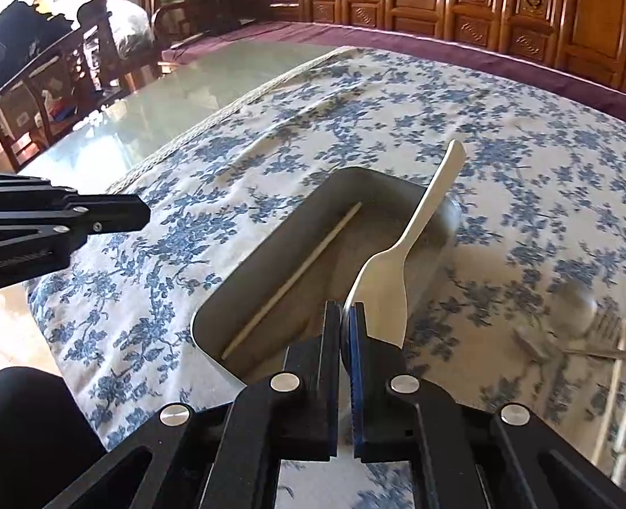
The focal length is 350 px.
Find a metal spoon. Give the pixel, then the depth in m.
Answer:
(569, 305), 0.241 m

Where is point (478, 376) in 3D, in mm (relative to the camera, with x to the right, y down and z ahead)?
(116, 90, 222)

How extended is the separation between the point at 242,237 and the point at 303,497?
241 millimetres

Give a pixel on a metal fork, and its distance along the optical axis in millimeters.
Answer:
(603, 336), 214 millimeters

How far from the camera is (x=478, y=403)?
210mm

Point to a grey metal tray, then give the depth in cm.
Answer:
(260, 253), 26.3 cm

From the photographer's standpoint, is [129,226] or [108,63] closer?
[129,226]

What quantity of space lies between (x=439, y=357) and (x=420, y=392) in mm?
180

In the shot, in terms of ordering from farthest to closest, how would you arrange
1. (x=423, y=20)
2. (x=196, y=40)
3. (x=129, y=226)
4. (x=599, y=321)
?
1. (x=196, y=40)
2. (x=423, y=20)
3. (x=599, y=321)
4. (x=129, y=226)

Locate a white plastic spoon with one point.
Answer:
(403, 241)

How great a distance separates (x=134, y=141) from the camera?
527 millimetres

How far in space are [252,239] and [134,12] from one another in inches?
73.23

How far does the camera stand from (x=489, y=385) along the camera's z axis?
216mm

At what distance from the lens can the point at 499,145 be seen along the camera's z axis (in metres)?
0.40

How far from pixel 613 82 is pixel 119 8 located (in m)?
2.29

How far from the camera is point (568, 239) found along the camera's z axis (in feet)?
0.94

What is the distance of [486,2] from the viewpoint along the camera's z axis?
2.952 ft

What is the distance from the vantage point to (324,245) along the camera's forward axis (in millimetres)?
313

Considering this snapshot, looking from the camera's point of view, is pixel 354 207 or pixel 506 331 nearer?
pixel 506 331

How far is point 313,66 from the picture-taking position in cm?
63.4

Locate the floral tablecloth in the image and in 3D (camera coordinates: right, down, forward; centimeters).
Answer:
(575, 195), at (30.4, -6.3, 32.3)

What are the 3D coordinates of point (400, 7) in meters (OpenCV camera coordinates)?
(0.329, -0.973, 1.115)
